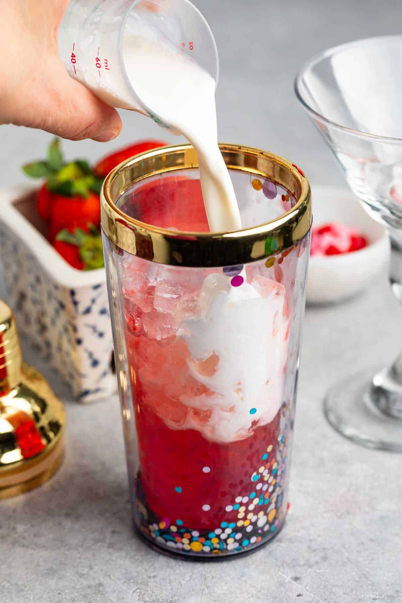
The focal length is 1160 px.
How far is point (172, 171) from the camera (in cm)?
51.2
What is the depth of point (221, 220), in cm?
48.7
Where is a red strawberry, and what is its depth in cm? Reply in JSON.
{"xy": [66, 192], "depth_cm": 64.8}
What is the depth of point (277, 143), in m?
0.903
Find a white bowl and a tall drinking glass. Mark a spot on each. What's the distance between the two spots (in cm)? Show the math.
White bowl: pixel (344, 265), depth ≈ 68.1 cm
Tall drinking glass: pixel (207, 346), depth ≈ 47.0 cm
Gap in the image plane ≈ 9.0 cm
Depth gap = 68.1 − 47.0 = 21.1 cm
Distance = √(gap in the image plane² + depth gap²) = √(9.0² + 21.1²) = 22.9 cm
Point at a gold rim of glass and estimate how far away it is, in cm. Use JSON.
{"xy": [205, 242], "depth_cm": 44.4}
